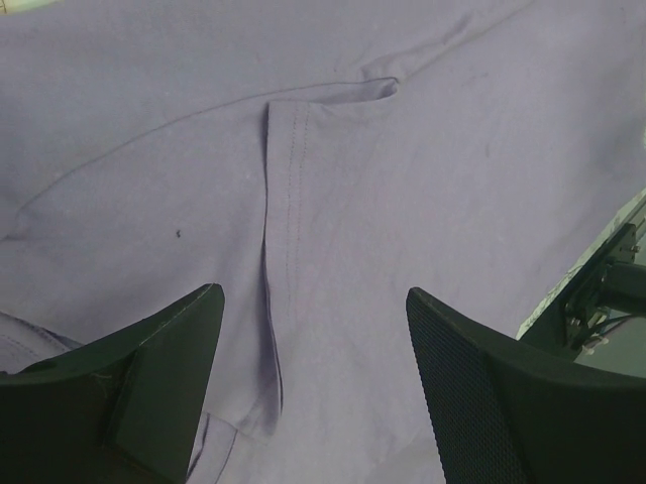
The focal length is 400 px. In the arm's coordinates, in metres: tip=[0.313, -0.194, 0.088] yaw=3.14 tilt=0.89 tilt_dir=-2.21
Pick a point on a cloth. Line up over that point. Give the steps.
Cloth: at (317, 158)
Going straight down, the gripper lands at: (230, 257)
Offset right in the image ≈ 0.048 m
Offset up in the image ≈ 0.050 m
Image right, in the arm's axes = (cos(yaw), sin(yaw)) = (cos(3.14), sin(3.14)) = (-1.000, 0.002)
Image up, in the arm's axes = (-sin(yaw), cos(yaw)) = (-0.002, -1.000)
Move = offset right * image right + offset up * image up = 0.048 * (-1.000, 0.002) + 0.050 * (-0.002, -1.000) = (-0.048, -0.050) m
Target = tip + move = (0.313, -0.194) + (-0.048, -0.050) = (0.265, -0.244) m
Length of the move = sqrt((-0.048)^2 + (-0.050)^2) = 0.069 m
Lined up before the move (within 0.02 m)? 0.069 >= 0.02, so no
